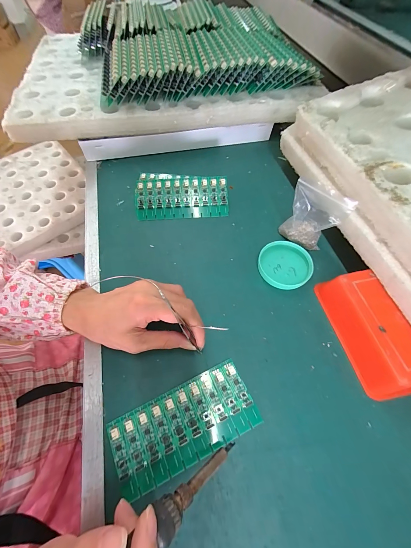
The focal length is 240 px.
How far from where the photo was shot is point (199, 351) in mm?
271

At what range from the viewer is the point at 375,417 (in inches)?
9.79

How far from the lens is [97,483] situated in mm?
214

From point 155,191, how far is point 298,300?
0.841 feet

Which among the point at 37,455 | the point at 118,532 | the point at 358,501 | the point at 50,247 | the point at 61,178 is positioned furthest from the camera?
the point at 61,178

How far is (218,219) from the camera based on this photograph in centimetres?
36.5

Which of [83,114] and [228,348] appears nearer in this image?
[228,348]

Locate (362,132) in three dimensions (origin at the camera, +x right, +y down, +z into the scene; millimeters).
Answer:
(191, -176, 300)

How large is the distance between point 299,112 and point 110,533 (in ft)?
1.55

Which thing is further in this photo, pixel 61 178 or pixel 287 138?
pixel 61 178

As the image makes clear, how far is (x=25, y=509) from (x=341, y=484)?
340 mm

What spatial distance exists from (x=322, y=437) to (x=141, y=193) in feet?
1.21

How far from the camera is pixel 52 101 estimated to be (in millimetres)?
370

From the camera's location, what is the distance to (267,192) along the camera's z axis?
1.288 feet

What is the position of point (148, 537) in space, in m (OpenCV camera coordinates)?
(-0.035, 0.154, 0.145)

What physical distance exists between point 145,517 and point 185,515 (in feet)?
0.27

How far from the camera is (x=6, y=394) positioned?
277mm

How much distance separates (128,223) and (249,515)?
34.9 centimetres

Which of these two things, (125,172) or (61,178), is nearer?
(125,172)

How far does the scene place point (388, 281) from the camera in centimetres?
26.2

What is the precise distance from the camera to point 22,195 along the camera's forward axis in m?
0.60

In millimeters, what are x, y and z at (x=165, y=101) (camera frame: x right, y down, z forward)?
(-71, -298, 391)

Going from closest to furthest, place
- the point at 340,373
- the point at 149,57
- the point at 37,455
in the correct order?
the point at 340,373
the point at 37,455
the point at 149,57
